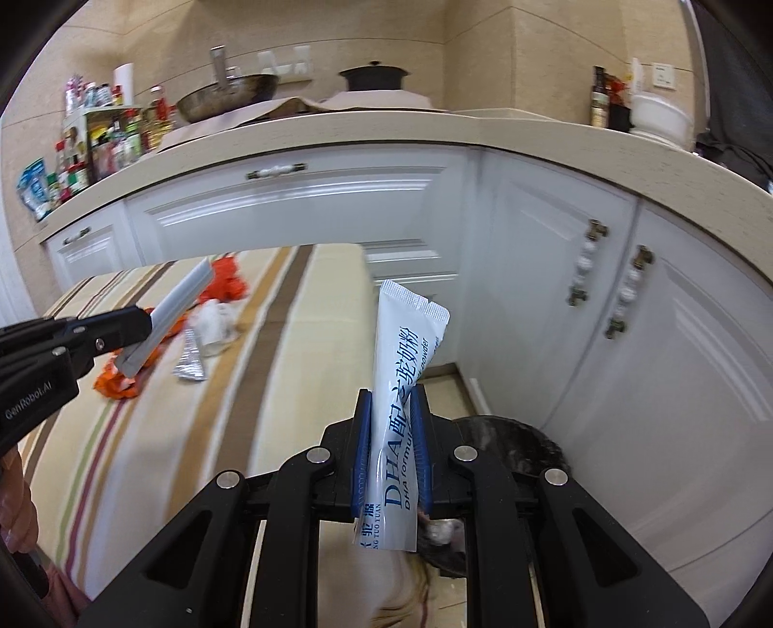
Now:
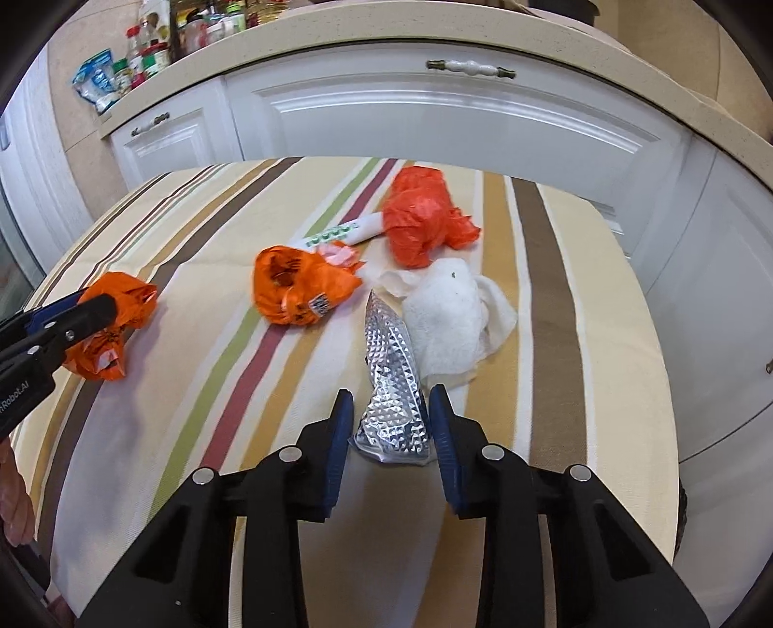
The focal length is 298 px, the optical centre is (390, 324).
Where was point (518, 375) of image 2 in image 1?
[243, 346]
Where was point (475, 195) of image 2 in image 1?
[264, 265]
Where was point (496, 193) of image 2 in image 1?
[280, 260]
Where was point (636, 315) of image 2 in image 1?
[345, 304]
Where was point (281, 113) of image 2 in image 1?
[164, 227]
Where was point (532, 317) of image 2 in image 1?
[262, 321]
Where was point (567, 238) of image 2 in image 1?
[314, 274]
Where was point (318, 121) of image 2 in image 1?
[188, 231]
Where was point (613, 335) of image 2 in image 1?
[316, 318]
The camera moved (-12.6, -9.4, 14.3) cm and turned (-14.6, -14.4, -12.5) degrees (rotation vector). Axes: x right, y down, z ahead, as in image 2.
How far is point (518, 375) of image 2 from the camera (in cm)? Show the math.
Match in image 1: (243, 346)
Lens distortion: too large to triangulate
Depth ~ 13.1 cm
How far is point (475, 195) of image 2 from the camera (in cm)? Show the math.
Match in image 1: (264, 265)
Lens distortion: too large to triangulate
Depth ~ 24.3 cm
